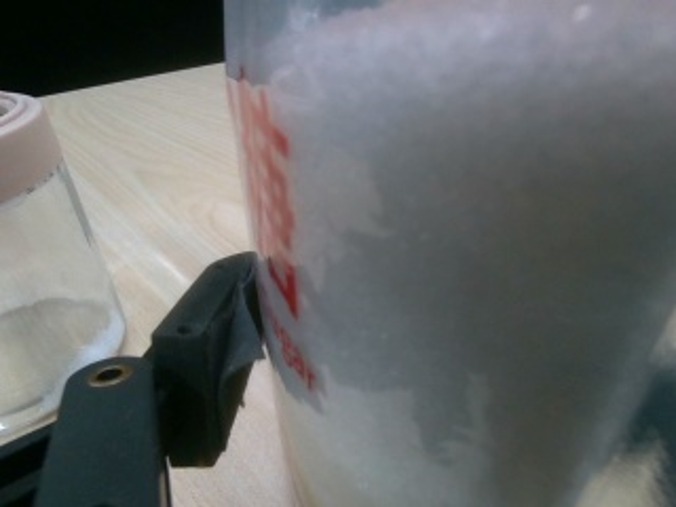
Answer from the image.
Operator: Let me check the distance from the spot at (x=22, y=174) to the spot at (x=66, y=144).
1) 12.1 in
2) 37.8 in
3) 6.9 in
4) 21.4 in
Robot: 1
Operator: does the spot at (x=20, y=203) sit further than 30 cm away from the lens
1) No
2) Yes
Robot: 1
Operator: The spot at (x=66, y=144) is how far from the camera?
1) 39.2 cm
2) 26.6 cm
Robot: 1
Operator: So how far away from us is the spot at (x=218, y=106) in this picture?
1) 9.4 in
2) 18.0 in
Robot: 2
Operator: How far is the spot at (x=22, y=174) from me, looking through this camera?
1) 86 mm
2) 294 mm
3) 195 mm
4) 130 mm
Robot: 4
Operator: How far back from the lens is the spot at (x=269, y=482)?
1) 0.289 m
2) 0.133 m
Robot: 2
